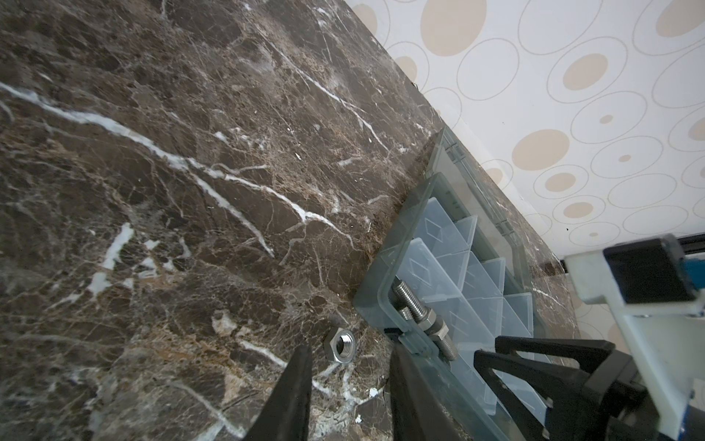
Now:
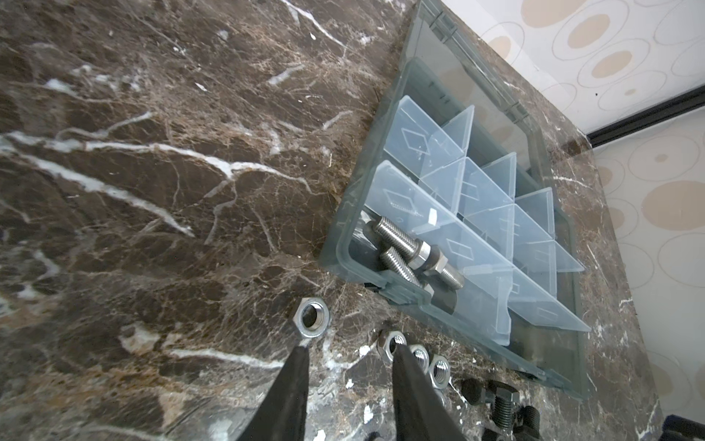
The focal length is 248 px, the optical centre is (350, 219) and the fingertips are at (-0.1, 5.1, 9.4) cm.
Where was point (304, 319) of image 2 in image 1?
[337, 346]
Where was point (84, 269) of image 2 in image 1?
[203, 259]
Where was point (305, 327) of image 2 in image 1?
[337, 352]
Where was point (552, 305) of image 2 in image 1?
[530, 396]
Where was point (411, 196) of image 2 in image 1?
[430, 269]
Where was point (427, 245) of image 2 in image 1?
[434, 313]
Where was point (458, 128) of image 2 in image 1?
[464, 228]
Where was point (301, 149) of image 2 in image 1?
[351, 214]
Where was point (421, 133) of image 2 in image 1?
[438, 225]
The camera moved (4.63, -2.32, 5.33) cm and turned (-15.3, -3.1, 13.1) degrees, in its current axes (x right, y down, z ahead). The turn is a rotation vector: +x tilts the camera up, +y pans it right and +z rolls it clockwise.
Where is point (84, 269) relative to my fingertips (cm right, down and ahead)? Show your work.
Match in image 1: (203, 259)
Lens distortion: small
Without the rotation = (203, 259) rotated by (15.3, 3.1, -13.1) degrees = (228, 222)
Shift in x = 228 - 84 = 144 px
Pixels from centre = 228 - 350 = -122 px
Depth = (focal length · move right - pixels from centre · move ahead) / shift = (248 · 4.63 - (-122) · 5.33) / 144 = (1148.24 - (-650.26)) / 144 = 1798.5 / 144 = 12.5 cm
Right of the camera ≈ -13.5 cm
Down from the camera ≈ 2.4 cm
From the fingertips = (right, down, depth) - fingertips = (-13.5, 2.4, 12.5) - (-0.1, 5.1, 9.4) = (-13.4, -2.7, 3.1) cm
If I closed now, would that point be between the fingertips? no
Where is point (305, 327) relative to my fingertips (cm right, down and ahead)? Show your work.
Match in image 1: (337, 352)
Lens distortion: small
Without the rotation = (337, 352) rotated by (15.3, 3.1, -13.1) degrees = (371, 275)
Shift in x = 371 - 305 = 66 px
Pixels from centre = 371 - 350 = 21 px
Depth = (focal length · move right - pixels from centre · move ahead) / shift = (248 · 4.63 - 21 · 5.33) / 66 = (1148.24 - 111.93) / 66 = 1036.31 / 66 = 15.7 cm
Right of the camera ≈ -2.8 cm
Down from the camera ≈ 6.4 cm
From the fingertips = (right, down, depth) - fingertips = (-2.8, 6.4, 15.7) - (-0.1, 5.1, 9.4) = (-2.7, 1.3, 6.3) cm
If I closed now, would that point be between the fingertips? no
